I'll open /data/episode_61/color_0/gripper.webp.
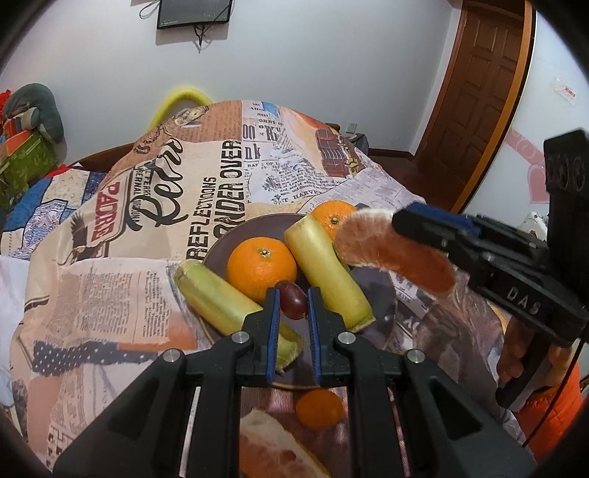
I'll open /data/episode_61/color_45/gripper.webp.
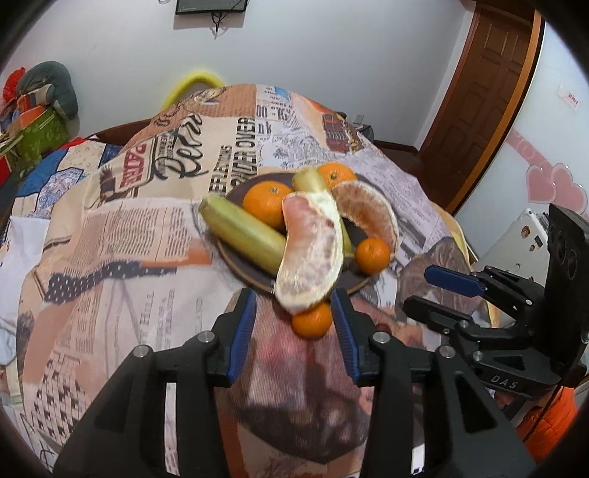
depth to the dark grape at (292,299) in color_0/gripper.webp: 12.2 cm.
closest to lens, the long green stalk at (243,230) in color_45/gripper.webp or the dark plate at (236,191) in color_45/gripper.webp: The long green stalk.
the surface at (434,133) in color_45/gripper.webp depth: 180.1 cm.
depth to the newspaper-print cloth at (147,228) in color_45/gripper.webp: 21.8 cm.
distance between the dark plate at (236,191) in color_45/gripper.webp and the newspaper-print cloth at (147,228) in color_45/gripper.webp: 11.8 cm.
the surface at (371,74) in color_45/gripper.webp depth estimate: 135.5 cm.
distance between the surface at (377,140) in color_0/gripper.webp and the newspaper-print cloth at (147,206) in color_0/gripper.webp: 207.8 cm.
